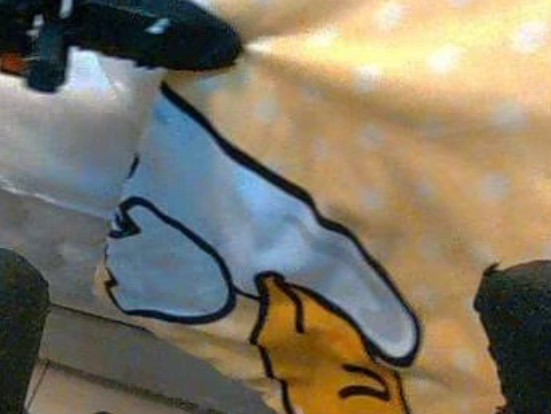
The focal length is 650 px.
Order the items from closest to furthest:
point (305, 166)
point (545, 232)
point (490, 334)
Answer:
point (490, 334), point (545, 232), point (305, 166)

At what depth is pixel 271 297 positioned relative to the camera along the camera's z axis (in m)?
0.345

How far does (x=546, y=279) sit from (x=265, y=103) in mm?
211

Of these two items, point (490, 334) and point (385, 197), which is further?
point (385, 197)

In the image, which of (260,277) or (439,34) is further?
(260,277)

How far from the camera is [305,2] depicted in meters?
0.277

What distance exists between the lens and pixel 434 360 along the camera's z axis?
0.989ft

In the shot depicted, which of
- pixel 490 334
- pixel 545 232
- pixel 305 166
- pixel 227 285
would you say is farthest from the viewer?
pixel 227 285

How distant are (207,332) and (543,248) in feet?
0.700

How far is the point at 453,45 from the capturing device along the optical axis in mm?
250

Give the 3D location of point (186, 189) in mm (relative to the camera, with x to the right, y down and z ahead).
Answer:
(-46, -8, 329)

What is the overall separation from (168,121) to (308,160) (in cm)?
7.2

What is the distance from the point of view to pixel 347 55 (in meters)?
0.276

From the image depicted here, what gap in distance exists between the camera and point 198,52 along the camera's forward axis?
274mm

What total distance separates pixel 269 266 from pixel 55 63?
0.477ft

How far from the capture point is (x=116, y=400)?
31.94 inches

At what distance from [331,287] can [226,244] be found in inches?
2.33

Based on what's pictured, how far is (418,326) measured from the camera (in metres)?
0.300

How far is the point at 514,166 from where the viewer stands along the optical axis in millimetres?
238

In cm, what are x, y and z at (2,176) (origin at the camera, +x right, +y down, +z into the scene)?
(-17.5, -1.9, 40.6)

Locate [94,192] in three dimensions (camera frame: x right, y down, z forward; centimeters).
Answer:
(-10.8, -0.8, 38.1)
